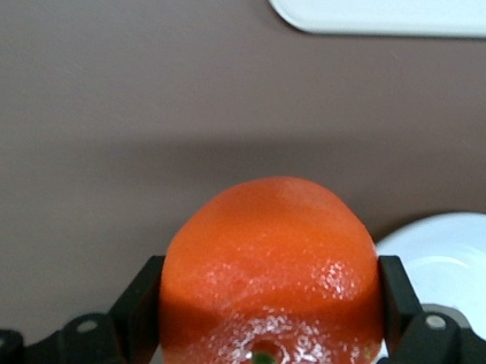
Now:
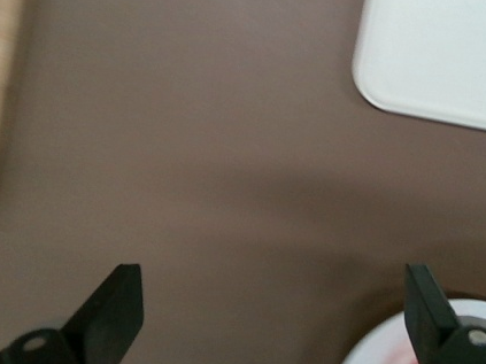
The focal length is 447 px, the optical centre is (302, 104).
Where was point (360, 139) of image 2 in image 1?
[288, 73]
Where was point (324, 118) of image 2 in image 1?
[241, 56]
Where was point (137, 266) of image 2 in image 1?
on the gripper
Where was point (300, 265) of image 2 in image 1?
hidden
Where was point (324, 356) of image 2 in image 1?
hidden
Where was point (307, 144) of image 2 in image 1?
[226, 91]
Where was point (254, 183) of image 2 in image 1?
[169, 153]
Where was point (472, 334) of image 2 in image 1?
on the gripper
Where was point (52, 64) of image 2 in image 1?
out of view
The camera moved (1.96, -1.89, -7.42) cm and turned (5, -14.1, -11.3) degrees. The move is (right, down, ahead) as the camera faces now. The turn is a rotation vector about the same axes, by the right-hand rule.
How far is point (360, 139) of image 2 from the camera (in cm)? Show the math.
In image 1: (288, 73)
Lens distortion: small
With the camera's turn undone = (288, 73) rotated by (-5, 14.1, 11.3) degrees = (401, 121)
Parallax in x = 401 - 360 = 41 px
Pixels from centre = 401 - 302 = 99 px
Depth = (focal length * move right - pixels from centre * move ahead) / parallax = (447 * 1.96 - 99 * (-7.42)) / 41 = (876.12 - (-734.58)) / 41 = 1610.7 / 41 = 39.3 cm
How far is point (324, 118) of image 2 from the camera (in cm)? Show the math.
In image 1: (241, 56)
Lens distortion: small
With the camera's turn undone = (241, 56) rotated by (-5, 14.1, 11.3) degrees = (358, 95)
Parallax in x = 358 - 324 = 34 px
Pixels from centre = 358 - 302 = 56 px
Depth = (focal length * move right - pixels from centre * move ahead) / parallax = (447 * 1.96 - 56 * (-7.42)) / 34 = (876.12 - (-415.52)) / 34 = 1291.64 / 34 = 38.0 cm
